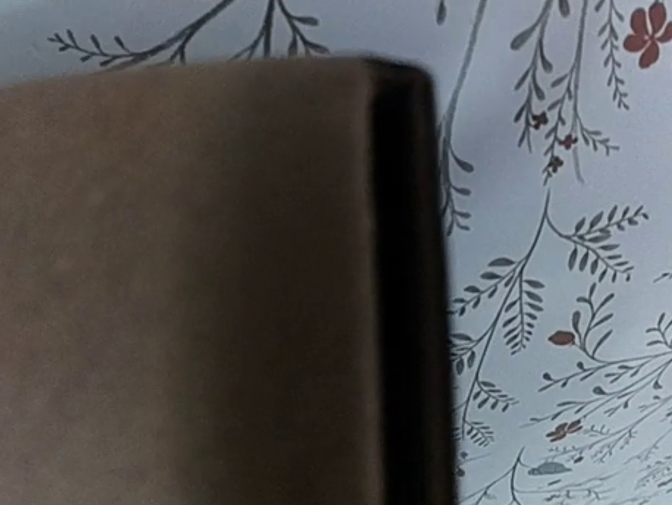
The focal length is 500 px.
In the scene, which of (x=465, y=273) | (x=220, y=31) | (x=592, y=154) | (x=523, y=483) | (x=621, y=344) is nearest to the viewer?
(x=220, y=31)

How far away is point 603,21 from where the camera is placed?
8.3 centimetres

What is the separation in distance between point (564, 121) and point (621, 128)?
16 millimetres

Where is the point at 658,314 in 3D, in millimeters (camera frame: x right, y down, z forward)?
(113, 23, 151)

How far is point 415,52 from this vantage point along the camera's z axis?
8.9cm

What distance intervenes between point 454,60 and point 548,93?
0.023 m

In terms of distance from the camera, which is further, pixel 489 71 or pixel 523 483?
pixel 523 483

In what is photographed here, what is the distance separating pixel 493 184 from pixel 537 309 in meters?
0.052

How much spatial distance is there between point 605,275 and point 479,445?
4.21 inches

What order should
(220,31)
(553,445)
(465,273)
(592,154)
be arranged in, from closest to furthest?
(220,31) < (592,154) < (465,273) < (553,445)

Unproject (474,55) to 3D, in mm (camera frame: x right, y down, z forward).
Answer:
(27, -38, 89)

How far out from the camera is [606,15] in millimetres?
82

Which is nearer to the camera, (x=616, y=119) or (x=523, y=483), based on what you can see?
(x=616, y=119)

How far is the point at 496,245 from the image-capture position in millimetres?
124

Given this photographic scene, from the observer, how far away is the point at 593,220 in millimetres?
119

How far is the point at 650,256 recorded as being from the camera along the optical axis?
130mm

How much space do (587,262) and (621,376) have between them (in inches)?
3.15

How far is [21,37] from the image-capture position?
8.1cm

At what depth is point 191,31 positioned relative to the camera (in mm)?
84

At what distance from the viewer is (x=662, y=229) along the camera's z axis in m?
0.123

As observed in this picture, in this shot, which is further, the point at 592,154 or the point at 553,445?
the point at 553,445

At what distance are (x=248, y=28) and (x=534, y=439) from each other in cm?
20.6

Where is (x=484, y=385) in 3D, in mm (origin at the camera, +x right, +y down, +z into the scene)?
(53, 48, 169)
